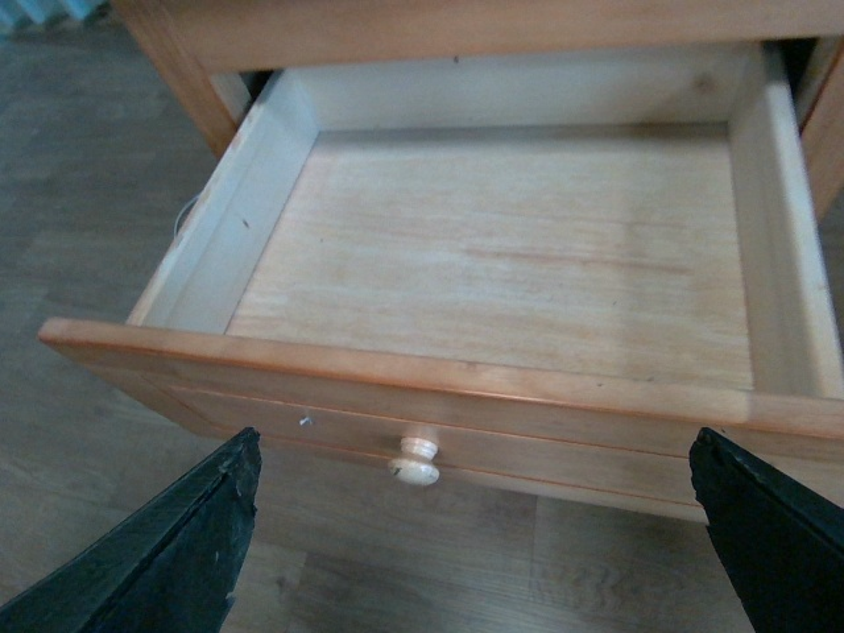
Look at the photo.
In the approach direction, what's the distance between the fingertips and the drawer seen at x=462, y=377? Approximately 0.088 m.
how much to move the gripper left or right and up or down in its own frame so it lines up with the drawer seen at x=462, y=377 0.007 m to the right, then 0.049 m down.
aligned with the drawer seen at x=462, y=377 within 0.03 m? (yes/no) No.
